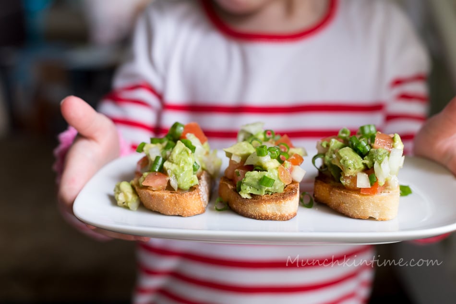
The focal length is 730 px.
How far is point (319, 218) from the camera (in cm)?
49.4
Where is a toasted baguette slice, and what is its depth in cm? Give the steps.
Position in the image: (355, 200)
Opposite edges: (313, 189), (397, 210)
Apparent size = √((397 - 313)² + (210 - 189)²) = 87 px
Real size ≈ 5.8 cm
Distance from the camera = focal length × real size / apparent size = 730 × 5.8 / 87 = 48.7 cm
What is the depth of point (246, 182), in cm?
49.1
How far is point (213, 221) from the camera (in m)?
0.489
